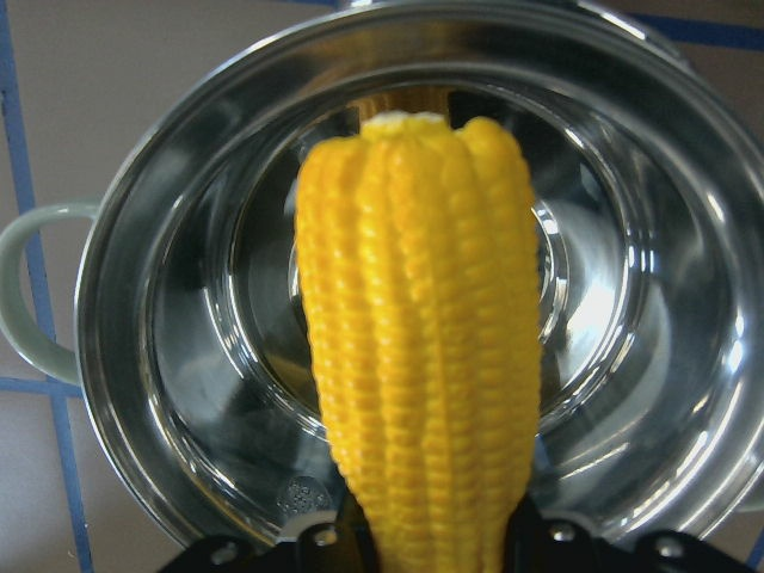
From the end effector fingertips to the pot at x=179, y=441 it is 10.5 centimeters.
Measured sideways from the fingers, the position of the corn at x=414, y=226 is 0.6 centimeters left.
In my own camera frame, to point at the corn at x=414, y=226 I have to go up.
